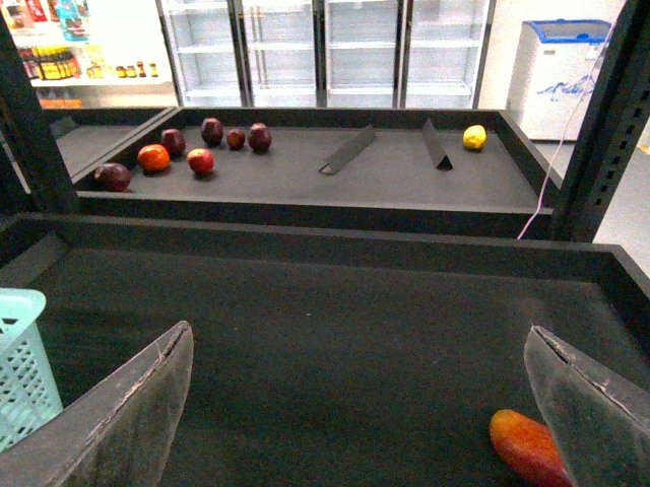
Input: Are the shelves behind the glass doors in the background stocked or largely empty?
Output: The shelves behind the glass doors are largely empty.
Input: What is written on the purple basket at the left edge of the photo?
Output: The basket is pale green, not purple, and no writing is visible on it.
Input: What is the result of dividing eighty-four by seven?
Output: Eighty-four divided by seven is twelve.
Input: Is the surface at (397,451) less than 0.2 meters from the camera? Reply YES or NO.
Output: NO
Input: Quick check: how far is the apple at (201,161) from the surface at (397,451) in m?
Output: 0.946 meters
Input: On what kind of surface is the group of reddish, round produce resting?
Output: It is resting on a dark, flat display surface with raised black edges.
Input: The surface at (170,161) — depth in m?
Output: 1.270 meters
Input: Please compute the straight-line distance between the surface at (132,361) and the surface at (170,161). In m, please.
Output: 1.307 meters
